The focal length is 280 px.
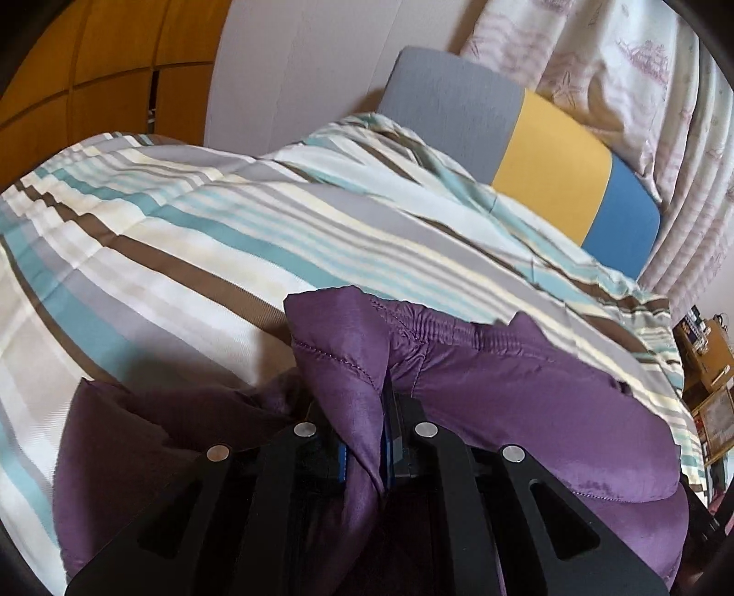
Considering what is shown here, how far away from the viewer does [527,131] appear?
608 mm

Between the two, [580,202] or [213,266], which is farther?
[580,202]

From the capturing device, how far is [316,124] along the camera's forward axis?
1.017 m

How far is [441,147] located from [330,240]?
0.644 metres

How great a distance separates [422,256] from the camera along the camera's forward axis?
257 mm

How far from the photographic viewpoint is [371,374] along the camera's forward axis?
103 millimetres

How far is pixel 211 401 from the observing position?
10.9 centimetres

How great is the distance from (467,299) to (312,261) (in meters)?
0.134

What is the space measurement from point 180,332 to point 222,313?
0.028 metres

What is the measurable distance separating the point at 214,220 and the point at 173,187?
0.280ft

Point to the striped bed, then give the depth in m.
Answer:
(184, 239), 0.178 m

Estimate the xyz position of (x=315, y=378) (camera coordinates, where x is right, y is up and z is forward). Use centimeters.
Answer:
(-1.8, -2.5, 9.8)

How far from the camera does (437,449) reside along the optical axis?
6.9cm

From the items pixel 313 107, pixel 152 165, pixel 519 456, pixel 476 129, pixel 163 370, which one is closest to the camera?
pixel 519 456

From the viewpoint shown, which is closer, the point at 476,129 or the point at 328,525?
the point at 328,525

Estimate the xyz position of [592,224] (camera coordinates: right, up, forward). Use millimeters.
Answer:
(741, 273, 687)

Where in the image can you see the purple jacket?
(528, 394)

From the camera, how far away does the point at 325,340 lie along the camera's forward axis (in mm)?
108

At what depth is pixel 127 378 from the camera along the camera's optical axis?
103 millimetres
